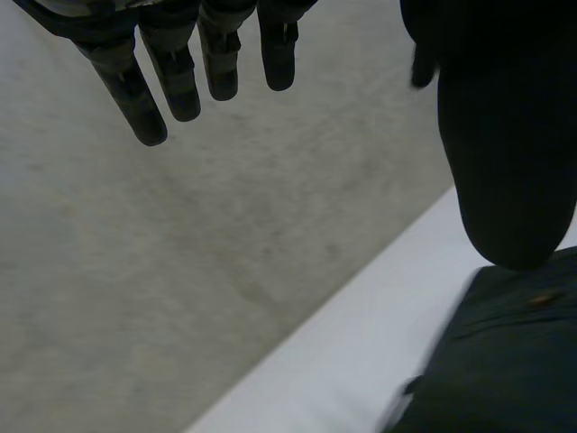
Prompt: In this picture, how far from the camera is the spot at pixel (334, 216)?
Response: 73.1cm

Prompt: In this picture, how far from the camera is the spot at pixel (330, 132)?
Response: 76.0cm

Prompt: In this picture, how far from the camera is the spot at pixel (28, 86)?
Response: 58.1cm

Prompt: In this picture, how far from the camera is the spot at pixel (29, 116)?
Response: 57.4cm

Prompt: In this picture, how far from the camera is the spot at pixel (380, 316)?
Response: 50.0cm

